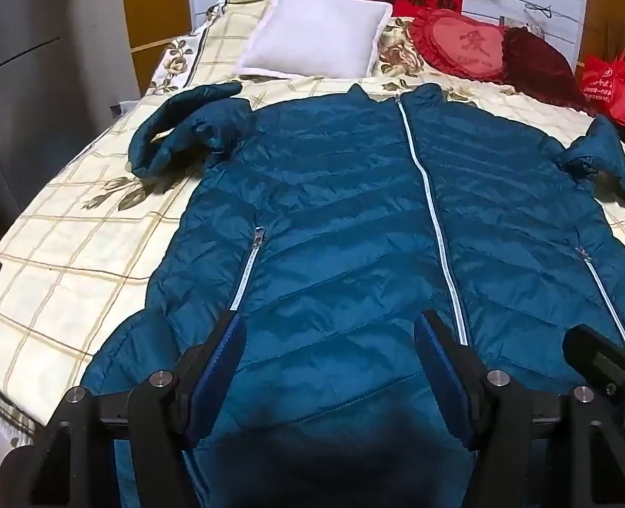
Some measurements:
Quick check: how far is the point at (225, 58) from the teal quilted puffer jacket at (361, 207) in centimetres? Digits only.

84.2

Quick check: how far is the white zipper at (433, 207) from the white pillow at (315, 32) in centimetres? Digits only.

72.9

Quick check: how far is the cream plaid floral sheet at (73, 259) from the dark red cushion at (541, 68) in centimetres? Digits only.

155.2

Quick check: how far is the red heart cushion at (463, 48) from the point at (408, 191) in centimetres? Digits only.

99.5

